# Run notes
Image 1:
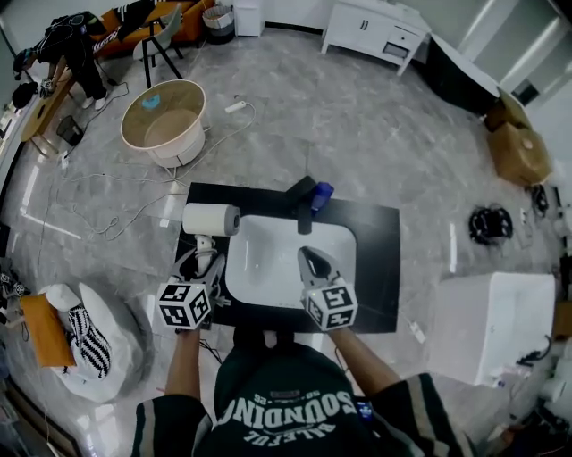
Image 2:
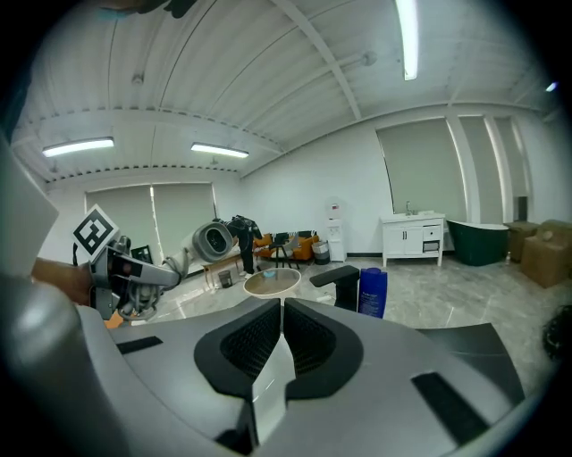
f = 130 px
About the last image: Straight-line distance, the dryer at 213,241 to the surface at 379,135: three hundred three centimetres.
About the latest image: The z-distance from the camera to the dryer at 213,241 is twenty-one centimetres.
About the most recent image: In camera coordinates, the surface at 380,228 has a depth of two hundred thirteen centimetres.
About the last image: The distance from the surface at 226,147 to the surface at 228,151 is seven centimetres.
